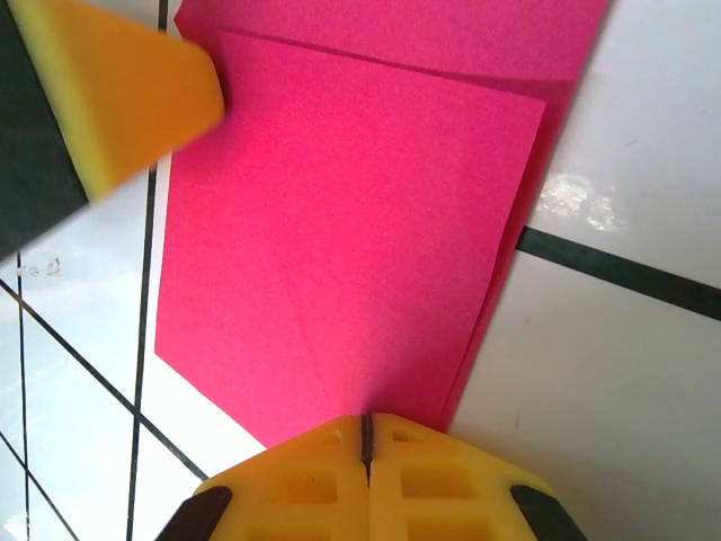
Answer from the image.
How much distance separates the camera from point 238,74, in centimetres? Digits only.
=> 10.0
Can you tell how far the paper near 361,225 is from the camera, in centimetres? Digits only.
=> 8.8
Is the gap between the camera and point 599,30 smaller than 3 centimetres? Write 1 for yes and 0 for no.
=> 0
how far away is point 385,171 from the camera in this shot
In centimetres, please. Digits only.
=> 8.3
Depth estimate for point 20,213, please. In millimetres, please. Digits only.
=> 75
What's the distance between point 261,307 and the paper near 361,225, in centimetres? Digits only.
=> 3.6
